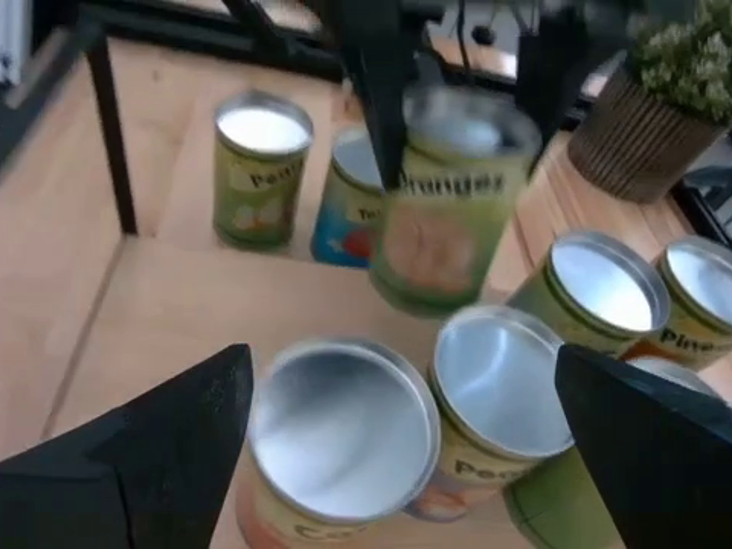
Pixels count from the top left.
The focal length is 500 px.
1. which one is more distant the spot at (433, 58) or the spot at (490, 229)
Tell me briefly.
The spot at (433, 58) is further away.
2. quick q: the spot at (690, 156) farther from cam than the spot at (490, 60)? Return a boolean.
False
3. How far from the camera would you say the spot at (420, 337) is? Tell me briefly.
Roughly 32.8cm from the viewpoint.
